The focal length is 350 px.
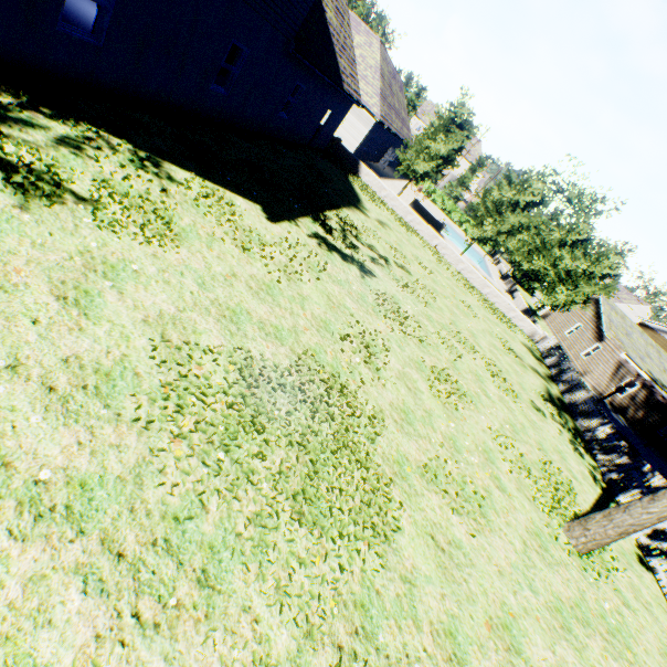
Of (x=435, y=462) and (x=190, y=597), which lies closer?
(x=190, y=597)

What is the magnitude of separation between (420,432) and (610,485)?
435 inches

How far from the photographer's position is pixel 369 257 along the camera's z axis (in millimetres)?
13650

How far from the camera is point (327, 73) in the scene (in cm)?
1607

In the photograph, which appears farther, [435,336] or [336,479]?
[435,336]

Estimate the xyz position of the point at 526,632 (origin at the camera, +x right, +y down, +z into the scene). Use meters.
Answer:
(3.03, 4.69, 5.64)

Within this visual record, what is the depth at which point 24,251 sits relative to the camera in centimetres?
441

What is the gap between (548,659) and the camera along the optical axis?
556 cm

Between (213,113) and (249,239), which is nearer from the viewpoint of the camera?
(249,239)

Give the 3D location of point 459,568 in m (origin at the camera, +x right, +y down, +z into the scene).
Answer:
(2.00, 3.70, 5.64)

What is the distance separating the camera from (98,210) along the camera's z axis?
5.73 meters

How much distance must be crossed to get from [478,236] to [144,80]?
72.3ft

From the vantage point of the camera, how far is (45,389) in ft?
11.7

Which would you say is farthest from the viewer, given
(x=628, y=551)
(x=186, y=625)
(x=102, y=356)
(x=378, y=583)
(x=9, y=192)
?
(x=628, y=551)

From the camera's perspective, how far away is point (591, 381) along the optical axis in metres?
28.3

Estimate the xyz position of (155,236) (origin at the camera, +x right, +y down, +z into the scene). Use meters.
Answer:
(-3.13, -1.71, 6.17)

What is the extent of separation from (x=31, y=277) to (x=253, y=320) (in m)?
3.14

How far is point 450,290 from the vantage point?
19.0m

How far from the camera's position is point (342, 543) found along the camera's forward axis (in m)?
4.58

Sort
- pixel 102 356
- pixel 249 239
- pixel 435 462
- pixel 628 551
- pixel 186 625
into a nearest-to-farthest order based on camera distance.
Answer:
pixel 186 625 → pixel 102 356 → pixel 435 462 → pixel 249 239 → pixel 628 551

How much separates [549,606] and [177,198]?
10732 mm

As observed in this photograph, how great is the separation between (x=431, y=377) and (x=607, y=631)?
608cm

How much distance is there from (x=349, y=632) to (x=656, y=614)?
33.2ft
